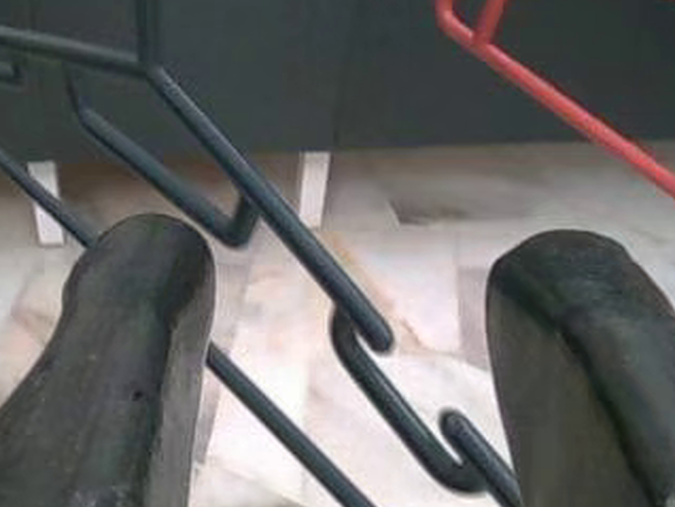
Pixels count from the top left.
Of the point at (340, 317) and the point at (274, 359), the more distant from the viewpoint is the point at (274, 359).
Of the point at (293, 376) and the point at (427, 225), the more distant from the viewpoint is the point at (427, 225).
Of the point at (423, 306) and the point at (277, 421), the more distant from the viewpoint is the point at (423, 306).
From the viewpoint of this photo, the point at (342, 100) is 105.4 centimetres away.
